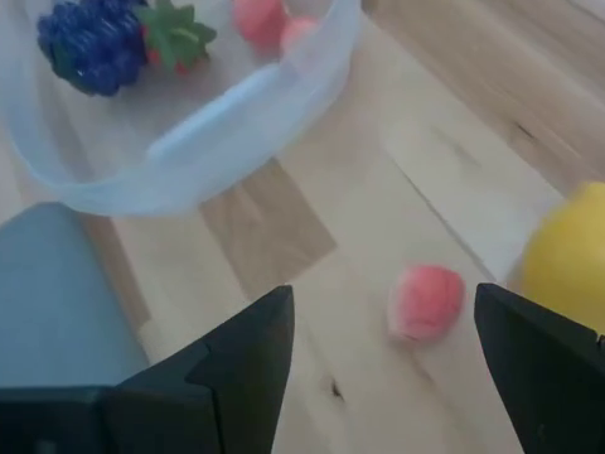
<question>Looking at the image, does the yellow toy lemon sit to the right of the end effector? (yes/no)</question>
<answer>Yes.</answer>
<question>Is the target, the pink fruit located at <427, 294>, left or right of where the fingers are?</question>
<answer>With respect to the fingers, the pink fruit located at <427, 294> is located on the right.</answer>
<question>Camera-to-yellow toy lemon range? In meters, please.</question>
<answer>From the viewpoint of this photo, the yellow toy lemon is 0.120 meters away.</answer>
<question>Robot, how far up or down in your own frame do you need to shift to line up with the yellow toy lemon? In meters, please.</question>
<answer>In the wrist view, the vertical jog that puts the tool tip in line with the yellow toy lemon is 0.004 meters up.</answer>
